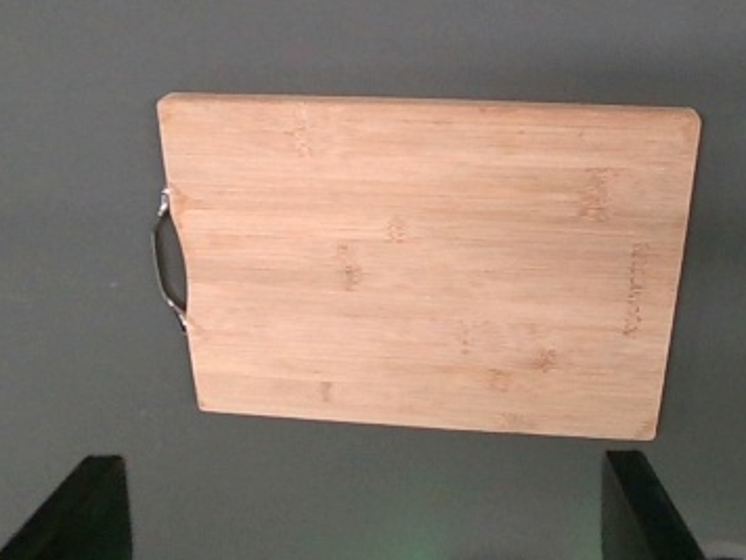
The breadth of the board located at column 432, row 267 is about 32.6cm.
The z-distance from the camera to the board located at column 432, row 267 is 53.0cm.
